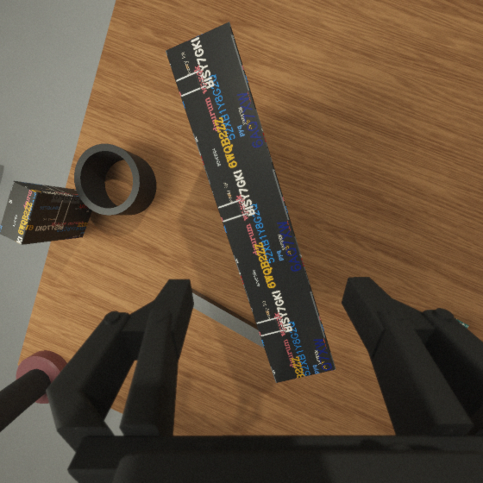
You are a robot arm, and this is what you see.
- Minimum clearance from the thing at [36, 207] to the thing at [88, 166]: 1.0 cm
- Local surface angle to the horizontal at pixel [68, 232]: 90°
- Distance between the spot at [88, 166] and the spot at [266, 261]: 30.1 cm
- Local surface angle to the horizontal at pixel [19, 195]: 0°
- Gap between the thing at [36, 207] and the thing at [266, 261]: 21.4 cm
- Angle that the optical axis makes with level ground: 81°
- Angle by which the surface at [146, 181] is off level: 90°
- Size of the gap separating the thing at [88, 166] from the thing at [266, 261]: 11.0 cm
